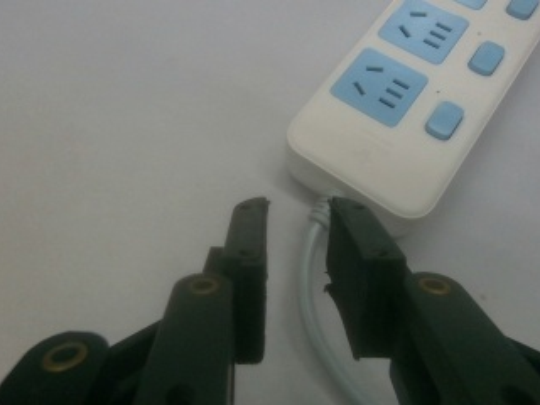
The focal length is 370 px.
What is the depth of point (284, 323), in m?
0.159
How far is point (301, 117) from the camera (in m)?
0.162
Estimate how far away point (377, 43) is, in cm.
17.6
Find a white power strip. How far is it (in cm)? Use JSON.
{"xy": [387, 127], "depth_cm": 15.9}
